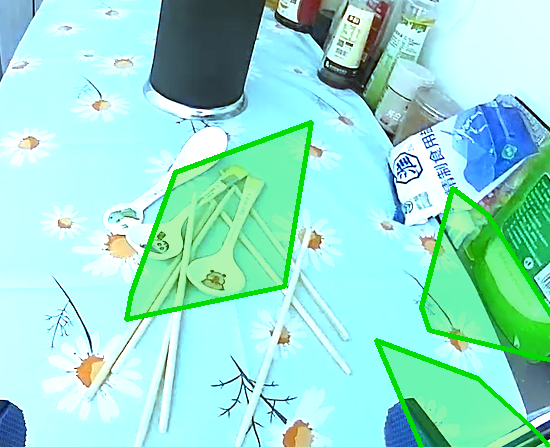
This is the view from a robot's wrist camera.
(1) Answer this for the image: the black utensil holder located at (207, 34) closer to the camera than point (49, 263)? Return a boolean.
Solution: False
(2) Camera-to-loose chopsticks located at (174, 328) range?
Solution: ~28.0 centimetres
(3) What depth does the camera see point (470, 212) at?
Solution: ~42.9 centimetres
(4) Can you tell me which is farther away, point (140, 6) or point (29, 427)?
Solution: Point (140, 6)
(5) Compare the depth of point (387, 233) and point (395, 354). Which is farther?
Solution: Point (387, 233)
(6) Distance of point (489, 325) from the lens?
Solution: ~37.5 centimetres
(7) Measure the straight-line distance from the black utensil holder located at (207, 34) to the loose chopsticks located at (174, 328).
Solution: ~28.7 centimetres
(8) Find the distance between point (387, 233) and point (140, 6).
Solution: ~57.9 centimetres
